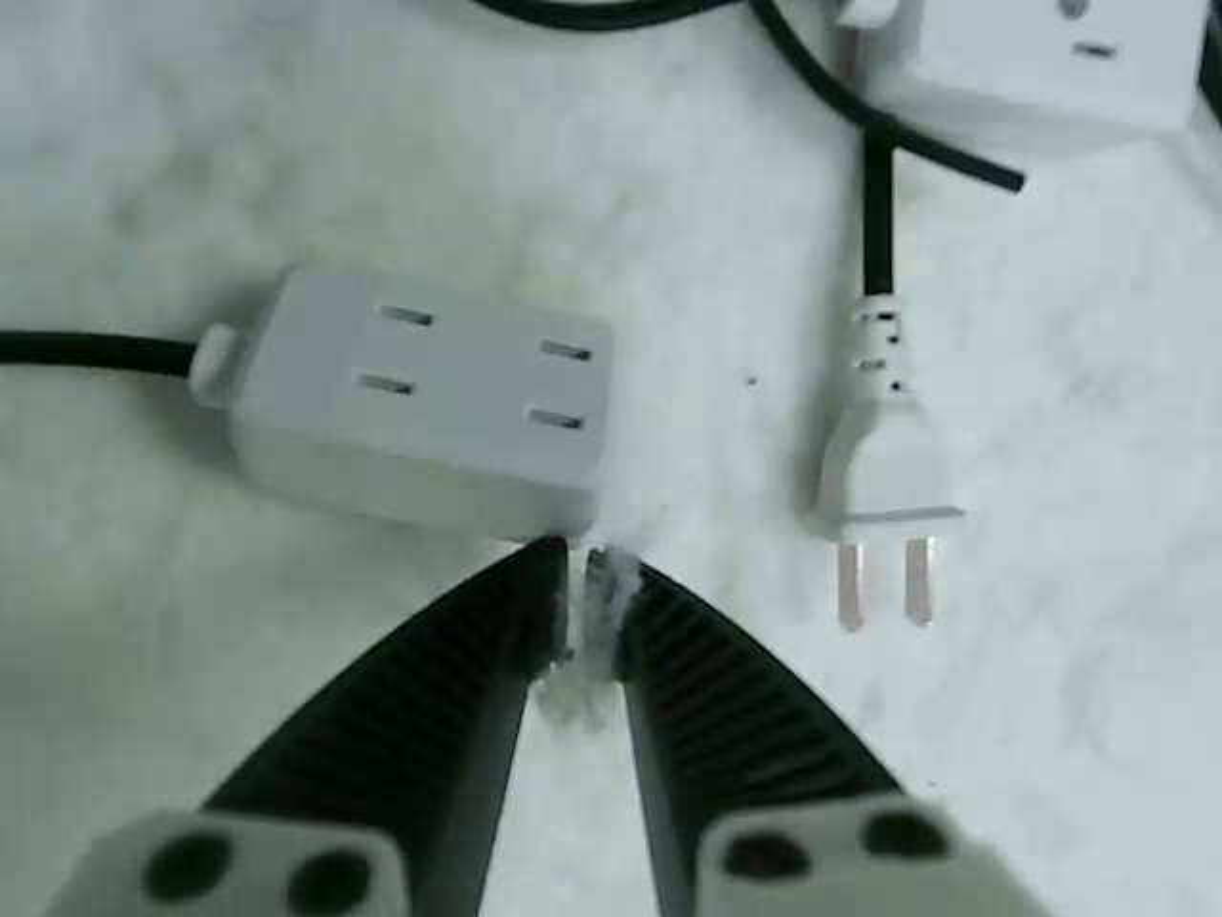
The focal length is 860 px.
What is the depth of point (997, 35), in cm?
12.3
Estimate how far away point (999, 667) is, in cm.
15.4
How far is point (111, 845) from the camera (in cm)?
7.2
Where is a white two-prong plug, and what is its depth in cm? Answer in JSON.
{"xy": [884, 482], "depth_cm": 14.1}
